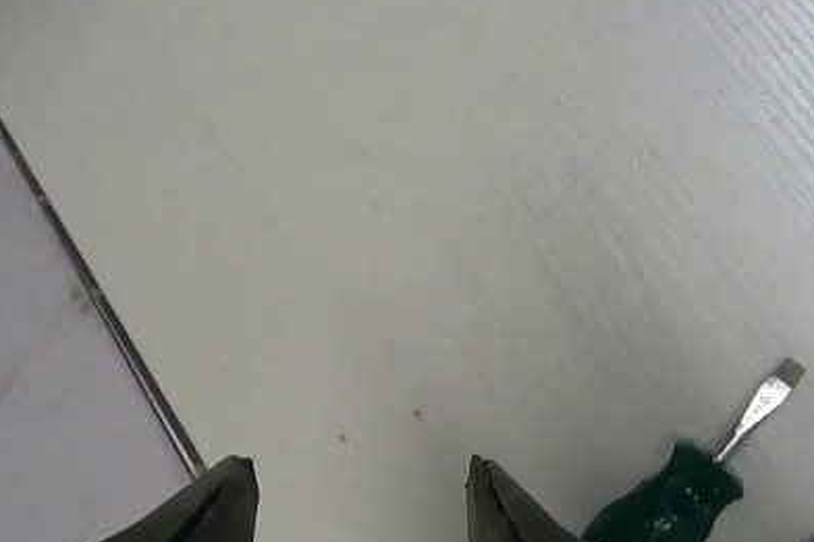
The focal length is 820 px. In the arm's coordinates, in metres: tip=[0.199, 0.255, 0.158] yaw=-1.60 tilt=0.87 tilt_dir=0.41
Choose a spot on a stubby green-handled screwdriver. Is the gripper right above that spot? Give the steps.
Stubby green-handled screwdriver: at (655, 528)
Where the gripper would land: (568, 388)
Error right in the picture ≈ 0.034 m
Error up in the picture ≈ -0.038 m
Picture right, in the arm's axes = (cos(yaw), sin(yaw)) = (cos(-1.60), sin(-1.60)) = (-0.029, -1.000)
Picture up, in the arm's axes = (-sin(yaw), cos(yaw)) = (1.000, -0.029)
Move = error right × picture right + error up × picture up = 0.034 × (-0.029, -1.000) + (-0.038) × (1.000, -0.029) = (-0.039, -0.033) m
Goal = tip + move = (0.199, 0.255) + (-0.039, -0.033) = (0.160, 0.222) m
Length of the move = √((-0.039)² + (-0.033)²) = 0.051 m
Lined up (within 0.02 m)? 0.051 ≥ 0.02, so no
